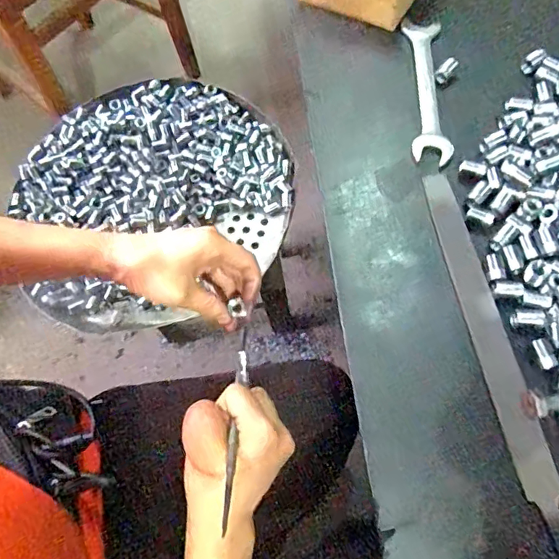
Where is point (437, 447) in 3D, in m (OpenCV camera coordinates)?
(0.108, 0.115, 0.328)

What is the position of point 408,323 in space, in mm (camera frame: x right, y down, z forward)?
(96, 33, 358)

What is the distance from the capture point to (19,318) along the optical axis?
1.009 metres

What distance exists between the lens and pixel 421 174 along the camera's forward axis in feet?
1.340

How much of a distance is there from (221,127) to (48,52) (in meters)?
1.010

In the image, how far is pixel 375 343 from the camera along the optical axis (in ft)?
1.174

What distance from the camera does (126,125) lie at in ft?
2.276

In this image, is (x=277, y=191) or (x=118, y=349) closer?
(x=277, y=191)

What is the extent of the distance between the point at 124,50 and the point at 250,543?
1.456m

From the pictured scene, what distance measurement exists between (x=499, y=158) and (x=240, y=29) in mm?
1409

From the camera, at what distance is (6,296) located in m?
1.019

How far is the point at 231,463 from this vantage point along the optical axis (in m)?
0.307

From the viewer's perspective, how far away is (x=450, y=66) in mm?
440

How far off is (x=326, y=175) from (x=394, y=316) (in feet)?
1.032

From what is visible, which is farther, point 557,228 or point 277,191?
point 277,191

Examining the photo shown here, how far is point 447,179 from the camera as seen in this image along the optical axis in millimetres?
404

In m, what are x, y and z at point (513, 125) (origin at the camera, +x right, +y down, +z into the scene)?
(0.200, -0.131, 0.411)

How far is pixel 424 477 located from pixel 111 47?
1.483 meters

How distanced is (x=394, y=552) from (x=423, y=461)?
59 millimetres

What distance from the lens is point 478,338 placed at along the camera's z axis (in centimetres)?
34.7

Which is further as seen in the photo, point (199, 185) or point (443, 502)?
point (199, 185)

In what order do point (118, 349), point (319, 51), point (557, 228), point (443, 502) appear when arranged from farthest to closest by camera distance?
point (118, 349)
point (319, 51)
point (557, 228)
point (443, 502)

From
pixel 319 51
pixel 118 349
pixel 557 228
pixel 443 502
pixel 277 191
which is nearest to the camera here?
pixel 443 502
